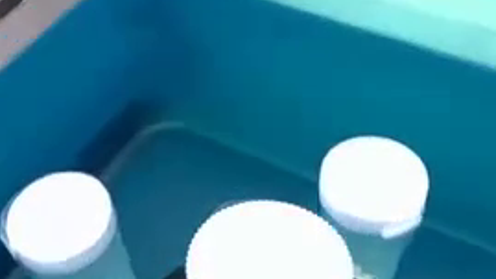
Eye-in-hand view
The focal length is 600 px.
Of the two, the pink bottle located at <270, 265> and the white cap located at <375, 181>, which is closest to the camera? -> pink bottle
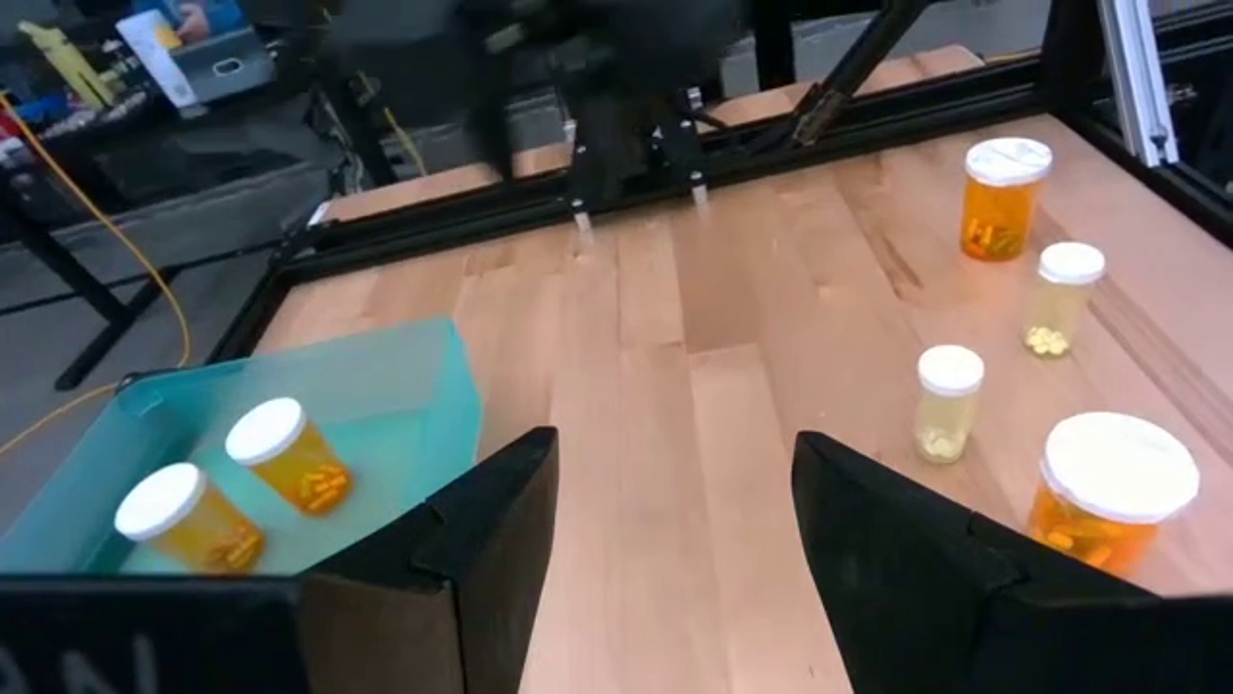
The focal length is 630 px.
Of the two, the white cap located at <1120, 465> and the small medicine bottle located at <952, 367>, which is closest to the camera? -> white cap
